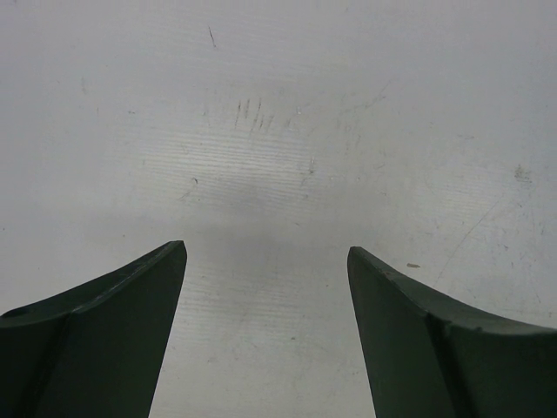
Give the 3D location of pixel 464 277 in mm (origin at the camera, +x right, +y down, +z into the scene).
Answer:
(171, 59, 309)

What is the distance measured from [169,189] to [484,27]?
303mm

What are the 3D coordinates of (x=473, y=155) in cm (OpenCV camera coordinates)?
(17.5, -5.1, 30.1)

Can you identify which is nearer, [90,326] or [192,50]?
[90,326]

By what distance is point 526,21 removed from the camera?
0.973 ft

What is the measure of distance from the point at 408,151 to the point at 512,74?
0.117 m

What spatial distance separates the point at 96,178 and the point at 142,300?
20.5 centimetres

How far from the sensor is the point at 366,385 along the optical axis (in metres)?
0.309

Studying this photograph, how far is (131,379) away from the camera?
98 mm

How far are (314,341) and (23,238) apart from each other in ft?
0.839

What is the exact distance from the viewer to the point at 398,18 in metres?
0.286

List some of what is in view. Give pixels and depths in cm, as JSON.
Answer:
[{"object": "table", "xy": [278, 104], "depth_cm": 28.2}]

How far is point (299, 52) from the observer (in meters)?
0.280

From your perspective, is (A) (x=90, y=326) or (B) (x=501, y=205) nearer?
(A) (x=90, y=326)

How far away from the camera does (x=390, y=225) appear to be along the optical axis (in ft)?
0.981

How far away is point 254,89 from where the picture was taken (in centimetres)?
27.9

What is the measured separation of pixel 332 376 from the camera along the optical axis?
1.000ft

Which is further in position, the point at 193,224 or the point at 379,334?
the point at 193,224
